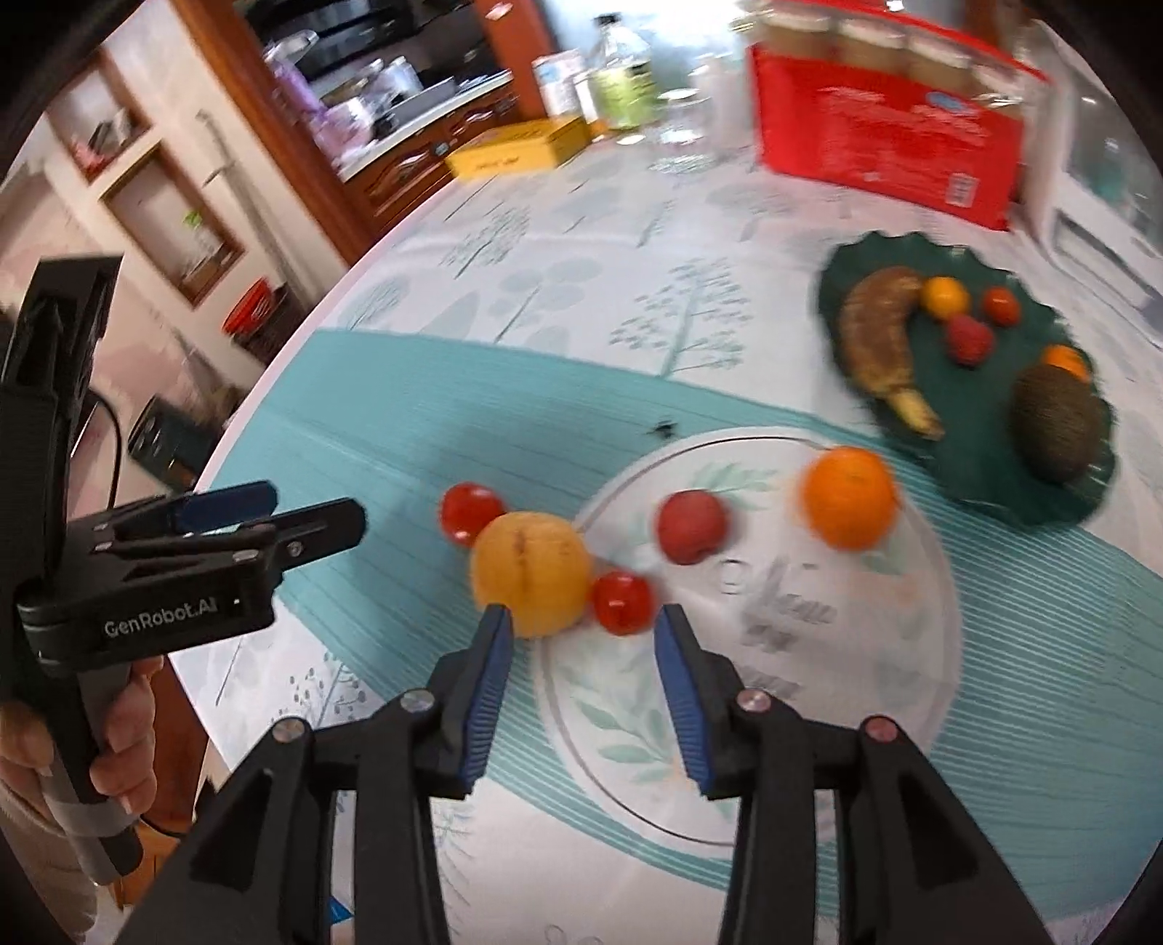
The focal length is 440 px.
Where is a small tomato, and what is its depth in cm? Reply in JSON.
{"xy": [622, 602], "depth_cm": 17.4}
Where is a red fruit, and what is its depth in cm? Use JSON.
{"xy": [693, 525], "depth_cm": 17.5}
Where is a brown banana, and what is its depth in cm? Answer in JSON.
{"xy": [880, 335], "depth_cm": 17.2}
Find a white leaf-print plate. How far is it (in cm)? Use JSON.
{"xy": [909, 655], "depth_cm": 14.8}
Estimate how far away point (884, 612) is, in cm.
16.0
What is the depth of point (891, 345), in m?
0.168
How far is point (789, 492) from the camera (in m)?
0.197
